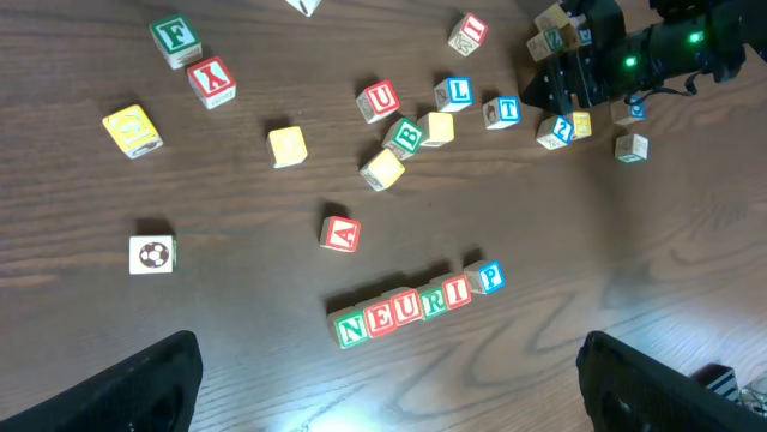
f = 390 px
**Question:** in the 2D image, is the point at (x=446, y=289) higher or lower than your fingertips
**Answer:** Higher.

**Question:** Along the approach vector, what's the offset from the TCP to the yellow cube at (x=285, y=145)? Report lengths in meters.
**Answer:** 0.285 meters.

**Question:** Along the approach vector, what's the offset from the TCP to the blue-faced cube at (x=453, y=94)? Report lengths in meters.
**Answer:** 0.381 meters.

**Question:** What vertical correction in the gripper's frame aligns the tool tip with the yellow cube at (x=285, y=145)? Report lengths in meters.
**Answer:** Down: 0.029 meters.

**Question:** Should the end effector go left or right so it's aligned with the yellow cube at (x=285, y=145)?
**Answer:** Left.

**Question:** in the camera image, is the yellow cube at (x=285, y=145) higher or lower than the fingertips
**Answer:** Higher.

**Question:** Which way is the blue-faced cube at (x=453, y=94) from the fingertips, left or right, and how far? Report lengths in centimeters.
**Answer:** Right: 7.5 centimeters.

